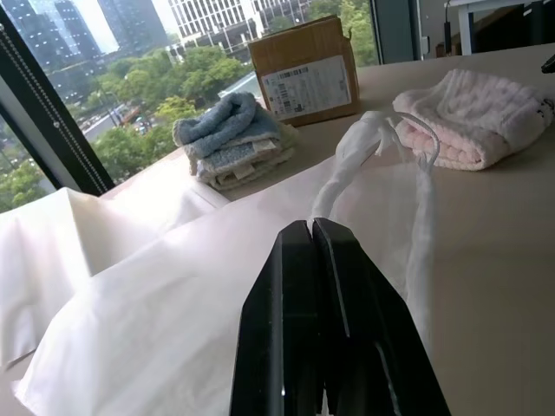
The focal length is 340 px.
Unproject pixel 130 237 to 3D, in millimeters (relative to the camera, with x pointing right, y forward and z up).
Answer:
(-171, 392, -36)

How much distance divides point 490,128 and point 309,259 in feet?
0.983

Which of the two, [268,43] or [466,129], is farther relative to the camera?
[268,43]

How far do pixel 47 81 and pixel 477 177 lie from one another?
0.817 m

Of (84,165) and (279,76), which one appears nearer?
(279,76)

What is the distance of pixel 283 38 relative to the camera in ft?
1.553

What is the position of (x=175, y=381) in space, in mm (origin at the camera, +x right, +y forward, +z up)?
(-59, 192, -100)

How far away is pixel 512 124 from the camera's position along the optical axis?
29.4 centimetres

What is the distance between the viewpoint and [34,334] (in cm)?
28.9

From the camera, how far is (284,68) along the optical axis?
0.488m

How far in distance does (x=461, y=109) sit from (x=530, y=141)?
6.9 centimetres

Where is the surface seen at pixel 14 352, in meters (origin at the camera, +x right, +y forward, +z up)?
(-0.221, 0.279, -0.122)

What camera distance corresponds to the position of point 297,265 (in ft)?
0.229

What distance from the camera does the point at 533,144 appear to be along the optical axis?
1.011 feet

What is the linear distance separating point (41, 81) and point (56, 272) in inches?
22.05

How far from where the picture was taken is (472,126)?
307mm

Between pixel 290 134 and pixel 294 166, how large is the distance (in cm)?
6.0

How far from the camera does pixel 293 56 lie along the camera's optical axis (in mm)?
480

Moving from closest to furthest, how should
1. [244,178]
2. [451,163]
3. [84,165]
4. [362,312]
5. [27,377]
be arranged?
1. [362,312]
2. [27,377]
3. [451,163]
4. [244,178]
5. [84,165]

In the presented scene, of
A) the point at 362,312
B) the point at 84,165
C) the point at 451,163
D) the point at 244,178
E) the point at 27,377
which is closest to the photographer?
the point at 362,312

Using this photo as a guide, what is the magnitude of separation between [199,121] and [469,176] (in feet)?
1.080

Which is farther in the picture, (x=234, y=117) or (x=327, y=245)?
(x=234, y=117)

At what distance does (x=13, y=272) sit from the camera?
34.0 cm
